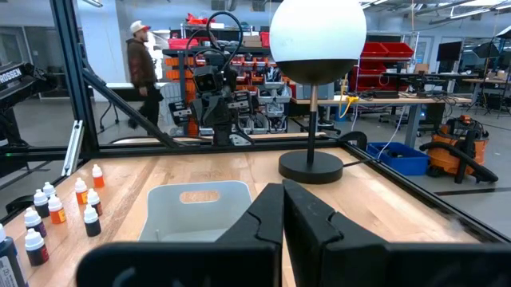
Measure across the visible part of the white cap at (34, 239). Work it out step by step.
Real span ~ 2.5 cm
Opposite edges: (34, 229), (34, 249)
Apparent span = 249 - 229 = 20 px
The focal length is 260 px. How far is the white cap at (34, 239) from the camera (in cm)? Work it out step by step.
Distance from the camera = focal length * real span / apparent span = 260 * 2.5 / 20 = 32.5 cm
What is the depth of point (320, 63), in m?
0.488
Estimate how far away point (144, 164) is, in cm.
65.9
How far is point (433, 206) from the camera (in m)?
0.463
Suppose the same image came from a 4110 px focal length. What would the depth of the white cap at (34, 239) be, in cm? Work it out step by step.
Distance from the camera = focal length * real span / apparent span = 4110 * 2.5 / 20 = 513.8 cm
